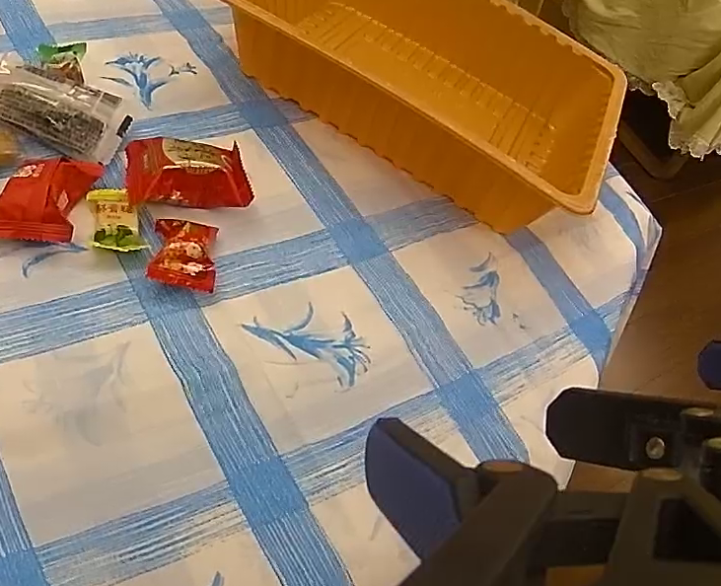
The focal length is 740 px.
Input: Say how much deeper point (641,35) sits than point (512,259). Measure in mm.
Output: roughly 1502 mm
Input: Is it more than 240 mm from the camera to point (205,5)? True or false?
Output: true
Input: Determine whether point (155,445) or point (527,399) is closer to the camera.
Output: point (155,445)
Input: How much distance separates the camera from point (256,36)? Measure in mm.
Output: roughly 444 mm
